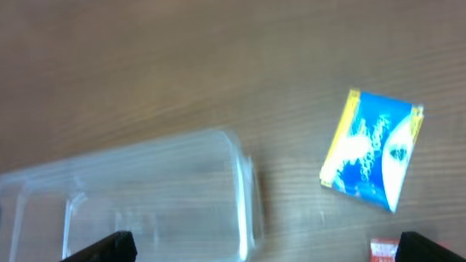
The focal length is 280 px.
Could you tell me how long the blue lozenge box at (365, 165) is in the real world? Tell me briefly.
11.7 centimetres end to end.
Would the blue lozenge box at (365, 165) go between two walls 5 centimetres apart? True or false?
false
Between the blue lozenge box at (365, 165) and the container at (167, 189), which is further from where the shot was taken? Answer in a sentence.
The more distant is the container.
